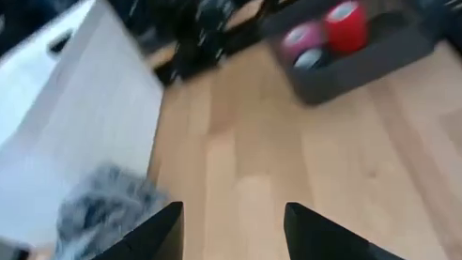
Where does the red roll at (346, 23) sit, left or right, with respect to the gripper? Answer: right
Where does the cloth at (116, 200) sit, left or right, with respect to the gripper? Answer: left
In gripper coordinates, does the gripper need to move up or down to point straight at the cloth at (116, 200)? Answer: down
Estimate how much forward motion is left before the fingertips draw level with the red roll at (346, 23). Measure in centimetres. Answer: approximately 35.7 cm
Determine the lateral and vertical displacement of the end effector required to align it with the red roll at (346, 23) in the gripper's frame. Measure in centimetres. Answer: 18.4 cm right; 9.4 cm up
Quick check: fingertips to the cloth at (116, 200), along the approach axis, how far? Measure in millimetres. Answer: approximately 239 mm
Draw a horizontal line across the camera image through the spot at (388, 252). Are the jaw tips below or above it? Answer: above
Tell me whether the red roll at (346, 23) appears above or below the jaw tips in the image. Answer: above
